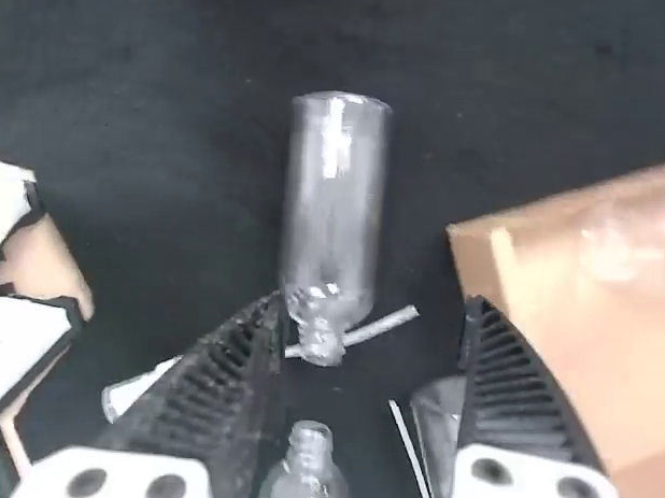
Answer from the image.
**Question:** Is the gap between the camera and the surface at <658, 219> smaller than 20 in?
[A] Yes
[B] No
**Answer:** [A] Yes

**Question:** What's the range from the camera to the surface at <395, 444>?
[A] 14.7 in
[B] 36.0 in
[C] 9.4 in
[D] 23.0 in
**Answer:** [C] 9.4 in

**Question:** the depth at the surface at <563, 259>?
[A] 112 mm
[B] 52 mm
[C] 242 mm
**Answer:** [C] 242 mm

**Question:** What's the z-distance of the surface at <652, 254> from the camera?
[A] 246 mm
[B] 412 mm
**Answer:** [A] 246 mm

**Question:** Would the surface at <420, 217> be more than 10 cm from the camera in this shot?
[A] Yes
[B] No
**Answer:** [A] Yes

